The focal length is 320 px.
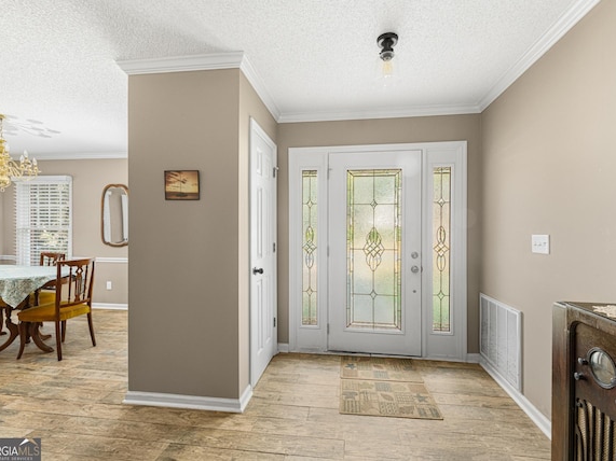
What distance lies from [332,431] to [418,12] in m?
2.60

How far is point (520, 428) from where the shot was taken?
2074 millimetres

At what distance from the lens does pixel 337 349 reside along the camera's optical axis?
11.0 feet

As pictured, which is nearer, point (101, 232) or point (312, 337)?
point (312, 337)

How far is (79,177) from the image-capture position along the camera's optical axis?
5301mm

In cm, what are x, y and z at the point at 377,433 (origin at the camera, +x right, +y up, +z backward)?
(45, -131, -205)

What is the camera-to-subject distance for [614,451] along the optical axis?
976 mm

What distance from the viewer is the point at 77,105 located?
10.7 feet

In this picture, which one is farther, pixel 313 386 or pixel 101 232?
pixel 101 232

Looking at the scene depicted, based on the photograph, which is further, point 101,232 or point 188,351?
point 101,232

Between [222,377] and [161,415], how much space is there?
0.48m

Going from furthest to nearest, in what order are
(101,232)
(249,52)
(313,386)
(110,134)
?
(101,232) > (110,134) > (313,386) > (249,52)

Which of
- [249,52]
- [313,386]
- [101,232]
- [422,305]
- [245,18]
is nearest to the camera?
[245,18]

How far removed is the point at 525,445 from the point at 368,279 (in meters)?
1.77

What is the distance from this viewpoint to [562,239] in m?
1.92

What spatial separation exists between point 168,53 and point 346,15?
1.28 m

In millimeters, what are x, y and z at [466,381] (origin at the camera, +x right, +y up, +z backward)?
(1375, -1312, -2731)

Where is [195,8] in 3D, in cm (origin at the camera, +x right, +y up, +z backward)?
(-63, 125, -182)

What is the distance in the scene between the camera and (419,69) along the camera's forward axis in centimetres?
244

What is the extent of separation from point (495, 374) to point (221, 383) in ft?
7.61

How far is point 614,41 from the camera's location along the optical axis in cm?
152

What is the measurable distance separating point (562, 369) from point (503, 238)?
1.69 m

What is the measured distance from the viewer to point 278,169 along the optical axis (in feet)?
11.2
